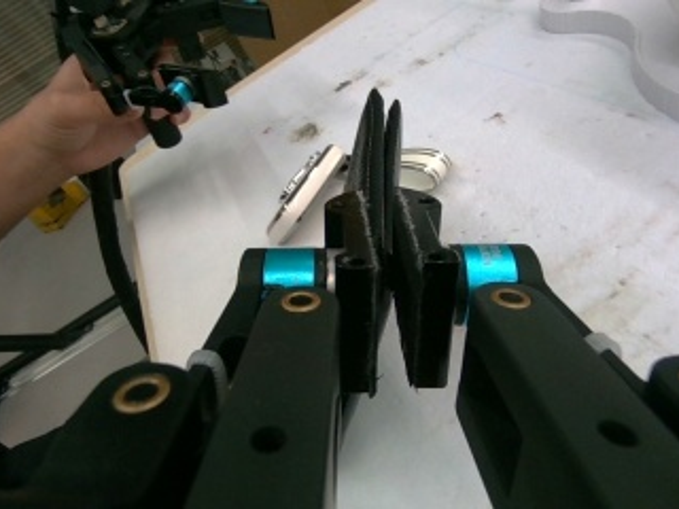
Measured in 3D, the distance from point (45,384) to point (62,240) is 96.6 cm.
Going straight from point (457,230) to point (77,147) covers 29.0 cm.
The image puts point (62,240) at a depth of 221.0 cm.
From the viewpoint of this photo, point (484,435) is 7.7 cm away.
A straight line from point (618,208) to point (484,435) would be 17.6 cm long.
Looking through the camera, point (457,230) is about 24.2 cm away.
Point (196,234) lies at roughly 35.0 cm from the camera.
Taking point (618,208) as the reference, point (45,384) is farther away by 126.2 cm.
